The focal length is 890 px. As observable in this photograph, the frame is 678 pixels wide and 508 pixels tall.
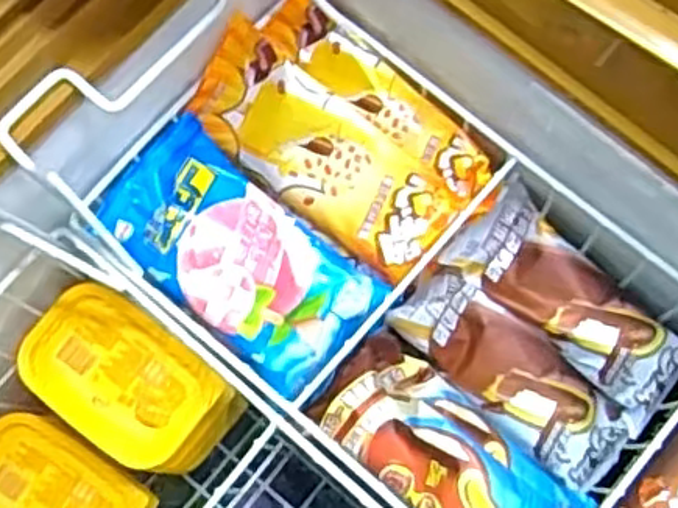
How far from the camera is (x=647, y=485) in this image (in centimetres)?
51.1

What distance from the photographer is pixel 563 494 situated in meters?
0.56

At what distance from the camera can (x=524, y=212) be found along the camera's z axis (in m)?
0.60

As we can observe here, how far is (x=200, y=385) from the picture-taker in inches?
23.08

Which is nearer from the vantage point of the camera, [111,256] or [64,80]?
[64,80]

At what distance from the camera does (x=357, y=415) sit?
528mm

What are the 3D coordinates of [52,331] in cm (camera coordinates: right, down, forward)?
(-19.0, 5.1, 59.6)

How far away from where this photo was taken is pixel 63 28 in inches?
17.96

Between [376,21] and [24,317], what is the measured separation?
30.2 centimetres

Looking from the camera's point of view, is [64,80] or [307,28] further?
[307,28]

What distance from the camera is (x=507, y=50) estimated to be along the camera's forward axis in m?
0.48

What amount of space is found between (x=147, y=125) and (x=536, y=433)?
12.60 inches

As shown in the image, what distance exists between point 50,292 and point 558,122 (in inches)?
13.70

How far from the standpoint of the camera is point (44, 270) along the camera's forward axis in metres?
0.59

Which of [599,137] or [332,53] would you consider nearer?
[599,137]

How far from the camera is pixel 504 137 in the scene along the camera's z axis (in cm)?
55.4

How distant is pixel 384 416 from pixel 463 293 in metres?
0.11

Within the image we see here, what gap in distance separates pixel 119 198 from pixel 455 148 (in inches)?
8.50

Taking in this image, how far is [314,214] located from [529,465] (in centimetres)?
21.4

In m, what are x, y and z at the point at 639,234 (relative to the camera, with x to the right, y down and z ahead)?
(0.178, -0.012, 0.520)

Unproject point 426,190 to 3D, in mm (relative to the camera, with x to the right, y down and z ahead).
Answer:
(55, -40, 559)
